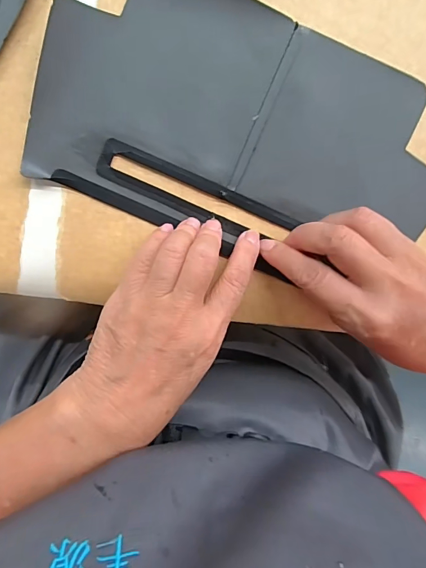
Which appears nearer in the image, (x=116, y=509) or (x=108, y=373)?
(x=116, y=509)

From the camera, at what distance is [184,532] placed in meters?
0.197

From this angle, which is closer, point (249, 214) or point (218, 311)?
point (218, 311)

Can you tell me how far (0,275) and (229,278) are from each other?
171 mm

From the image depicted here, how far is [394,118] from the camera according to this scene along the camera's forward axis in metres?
0.269

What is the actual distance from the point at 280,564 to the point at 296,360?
7.78 inches

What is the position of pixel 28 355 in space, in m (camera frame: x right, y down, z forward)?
(-0.186, 0.070, 0.379)

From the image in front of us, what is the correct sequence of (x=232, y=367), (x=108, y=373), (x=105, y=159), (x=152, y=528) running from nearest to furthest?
(x=152, y=528), (x=108, y=373), (x=105, y=159), (x=232, y=367)

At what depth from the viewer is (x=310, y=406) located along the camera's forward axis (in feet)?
1.035

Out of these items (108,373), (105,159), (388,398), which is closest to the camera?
(108,373)

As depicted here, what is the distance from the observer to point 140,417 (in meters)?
0.229

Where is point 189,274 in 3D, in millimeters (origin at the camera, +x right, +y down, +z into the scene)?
(-15, -7, 230)

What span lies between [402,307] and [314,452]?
0.097 metres

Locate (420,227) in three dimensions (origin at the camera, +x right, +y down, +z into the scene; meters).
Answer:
(0.150, -0.044, 0.290)

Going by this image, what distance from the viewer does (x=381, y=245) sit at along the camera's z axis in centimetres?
23.7

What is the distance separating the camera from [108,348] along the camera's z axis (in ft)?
0.753

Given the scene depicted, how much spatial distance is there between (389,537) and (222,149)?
23.2cm

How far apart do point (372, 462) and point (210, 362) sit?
169 millimetres

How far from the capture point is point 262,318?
299mm

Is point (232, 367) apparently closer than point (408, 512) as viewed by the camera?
No

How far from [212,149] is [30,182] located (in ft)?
0.434

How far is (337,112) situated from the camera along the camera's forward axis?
0.263 meters

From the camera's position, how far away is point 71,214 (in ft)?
0.875
